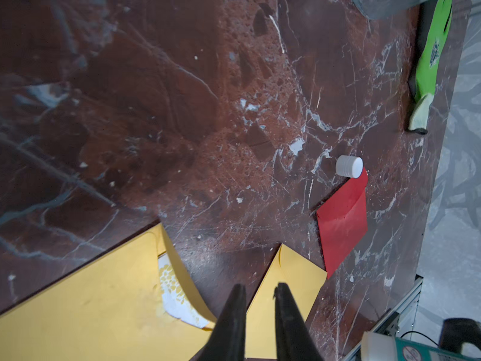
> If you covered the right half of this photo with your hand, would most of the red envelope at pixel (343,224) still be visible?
no
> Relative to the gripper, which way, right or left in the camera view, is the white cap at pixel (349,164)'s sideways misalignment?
right
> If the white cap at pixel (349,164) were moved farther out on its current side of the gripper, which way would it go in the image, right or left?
right
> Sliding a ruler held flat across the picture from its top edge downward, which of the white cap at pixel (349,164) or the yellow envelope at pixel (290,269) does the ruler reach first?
the white cap
